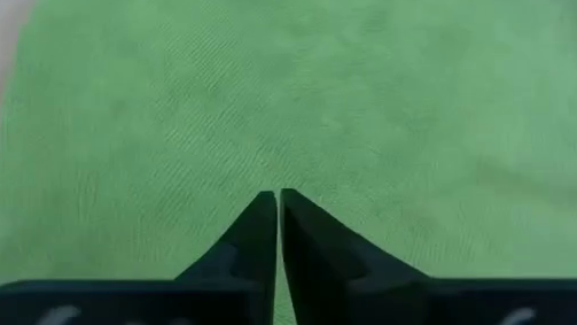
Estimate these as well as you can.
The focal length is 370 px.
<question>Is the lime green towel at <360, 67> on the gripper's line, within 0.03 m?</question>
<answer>no</answer>
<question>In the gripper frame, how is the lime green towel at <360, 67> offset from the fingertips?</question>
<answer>0.055 m right, then 0.024 m up, then 0.109 m forward</answer>
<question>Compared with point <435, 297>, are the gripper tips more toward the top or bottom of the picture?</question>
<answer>top</answer>
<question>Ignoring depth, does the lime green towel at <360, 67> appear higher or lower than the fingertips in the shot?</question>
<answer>higher</answer>
